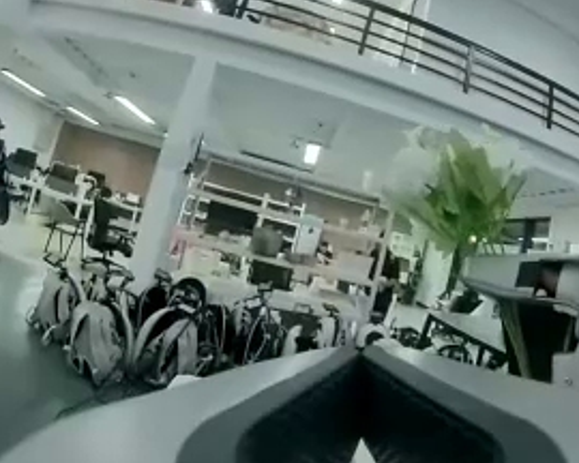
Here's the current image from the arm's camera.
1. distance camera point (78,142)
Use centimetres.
Looking through the camera, point (78,142) is about 679.8 cm away.
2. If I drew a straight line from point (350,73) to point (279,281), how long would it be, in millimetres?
The Euclidean distance from point (350,73) to point (279,281) measures 2420 mm.
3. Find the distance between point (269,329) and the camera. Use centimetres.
The range from the camera to point (269,329) is 211.9 cm.
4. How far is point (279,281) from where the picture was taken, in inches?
From where the picture was taken, point (279,281) is about 151.3 in away.
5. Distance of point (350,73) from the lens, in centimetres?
Point (350,73) has a depth from the camera of 279.4 cm.
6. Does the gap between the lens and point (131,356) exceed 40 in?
Yes
